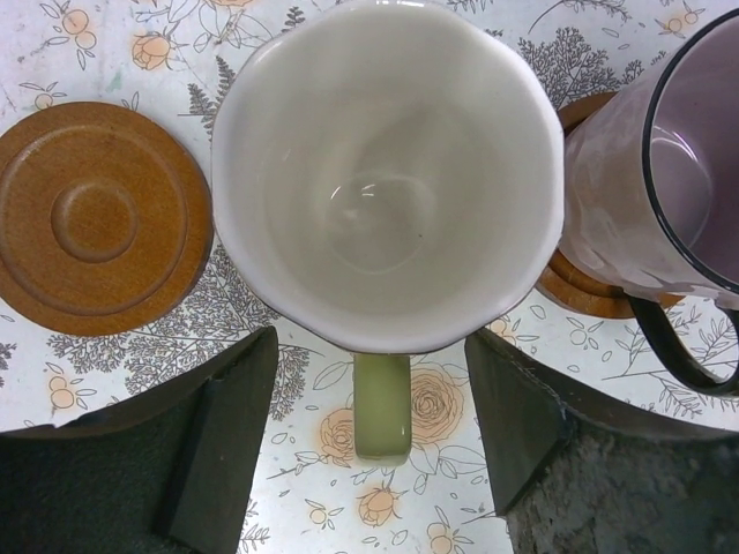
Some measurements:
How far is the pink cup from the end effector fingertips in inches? 6.5 inches
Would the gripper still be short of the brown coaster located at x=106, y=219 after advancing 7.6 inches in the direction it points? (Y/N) N
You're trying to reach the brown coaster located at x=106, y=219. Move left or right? left
